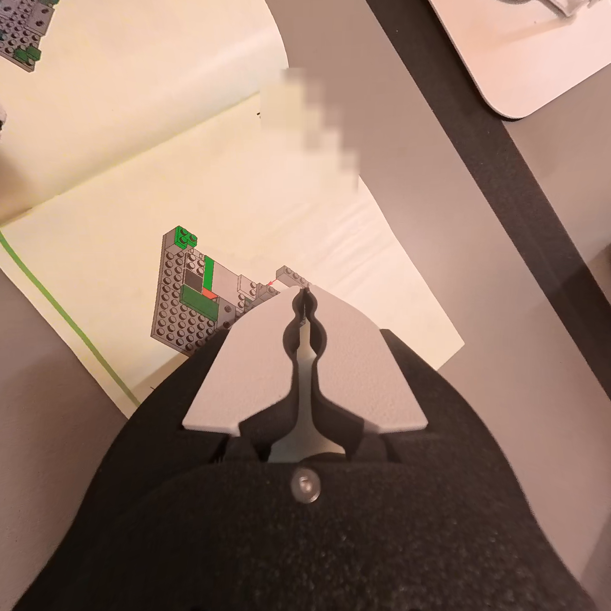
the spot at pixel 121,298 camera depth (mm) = 128
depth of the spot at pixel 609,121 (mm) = 210
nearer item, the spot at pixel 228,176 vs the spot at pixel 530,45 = spot at pixel 228,176
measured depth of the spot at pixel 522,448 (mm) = 176
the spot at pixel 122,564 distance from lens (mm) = 40
